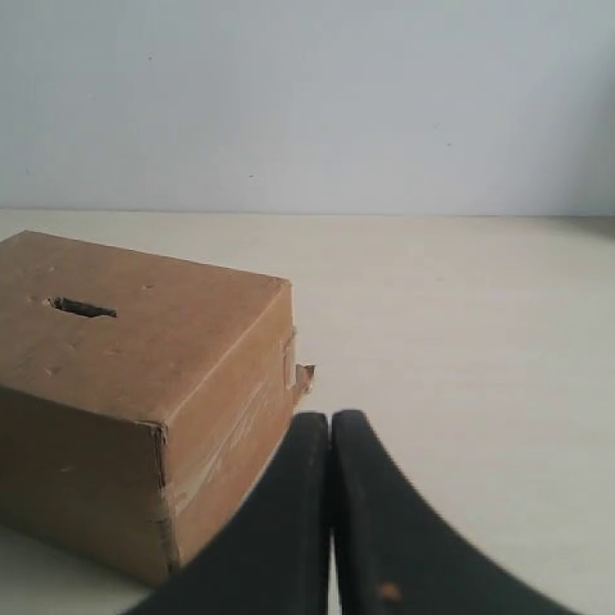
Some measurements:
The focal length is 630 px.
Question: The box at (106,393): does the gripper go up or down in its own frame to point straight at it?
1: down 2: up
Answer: 1

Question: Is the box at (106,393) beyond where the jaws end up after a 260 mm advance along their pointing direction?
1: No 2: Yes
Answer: 1

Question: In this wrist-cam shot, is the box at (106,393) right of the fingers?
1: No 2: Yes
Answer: 1

